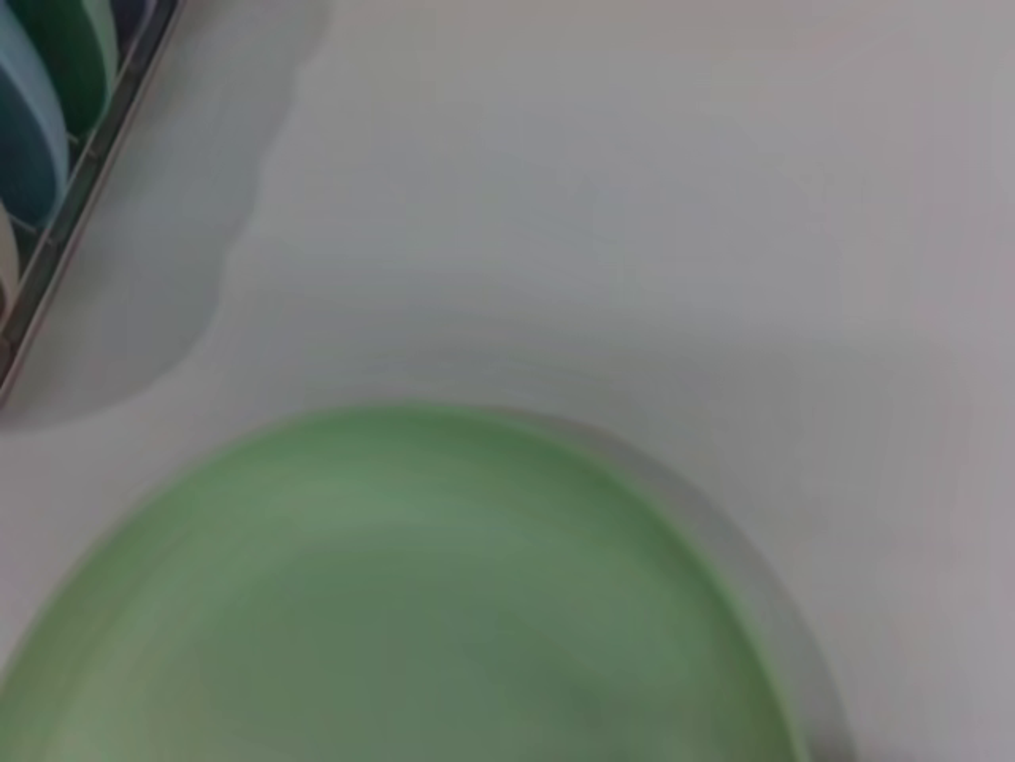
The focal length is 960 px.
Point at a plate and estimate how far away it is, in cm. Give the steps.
Pixel: (378, 583)
Endpoints: (68, 584), (717, 584)
Apparent size = 717 - 68 = 649 px
Real size ~ 17.3 cm
Distance = focal length * real size / apparent size = 960 * 17.3 / 649 = 25.6 cm
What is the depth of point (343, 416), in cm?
26.3
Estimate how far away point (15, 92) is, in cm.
25.2
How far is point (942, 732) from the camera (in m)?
0.197
